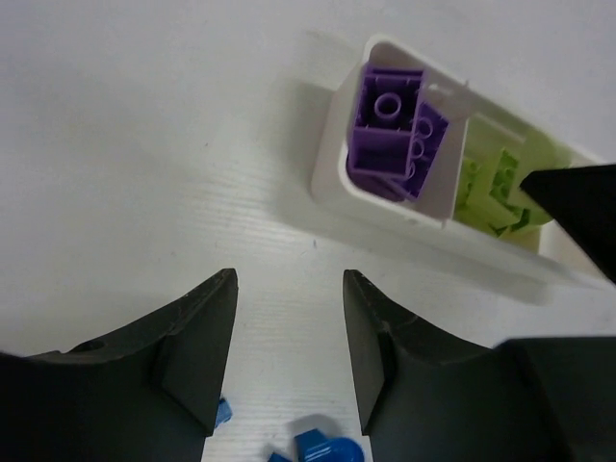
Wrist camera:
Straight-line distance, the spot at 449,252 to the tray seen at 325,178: 0.134 metres.
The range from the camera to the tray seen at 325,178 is 0.221 metres.
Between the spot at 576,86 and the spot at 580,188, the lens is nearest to the spot at 580,188.
